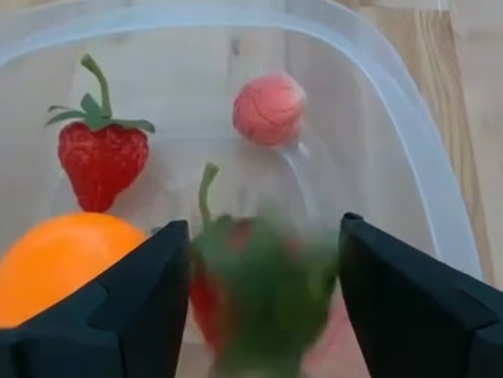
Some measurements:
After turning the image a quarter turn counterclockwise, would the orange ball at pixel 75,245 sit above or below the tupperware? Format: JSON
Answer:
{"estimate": "below"}
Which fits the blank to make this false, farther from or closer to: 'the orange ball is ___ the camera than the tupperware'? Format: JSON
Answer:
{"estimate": "farther from"}
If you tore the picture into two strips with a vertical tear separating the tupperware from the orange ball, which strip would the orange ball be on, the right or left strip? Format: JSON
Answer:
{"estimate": "left"}
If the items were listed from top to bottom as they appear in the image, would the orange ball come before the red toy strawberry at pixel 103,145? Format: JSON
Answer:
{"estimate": "no"}
